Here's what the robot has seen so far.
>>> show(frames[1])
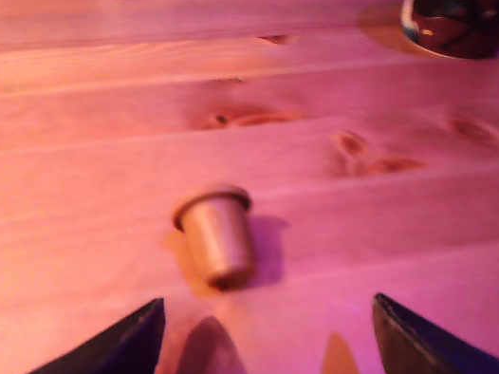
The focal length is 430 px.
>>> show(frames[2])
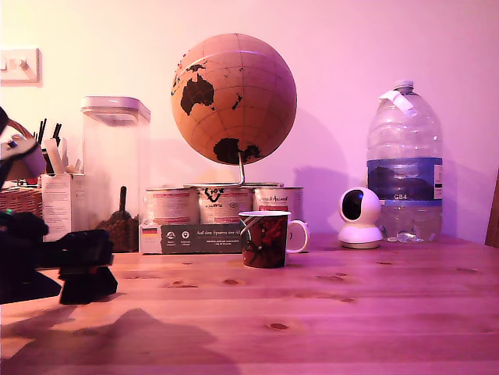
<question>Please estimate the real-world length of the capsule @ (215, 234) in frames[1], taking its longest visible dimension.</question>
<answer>Looks like 38 millimeters.</answer>
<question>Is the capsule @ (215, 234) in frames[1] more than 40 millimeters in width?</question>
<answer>No.</answer>
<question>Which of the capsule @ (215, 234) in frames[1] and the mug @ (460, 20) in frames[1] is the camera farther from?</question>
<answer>The mug is further away.</answer>
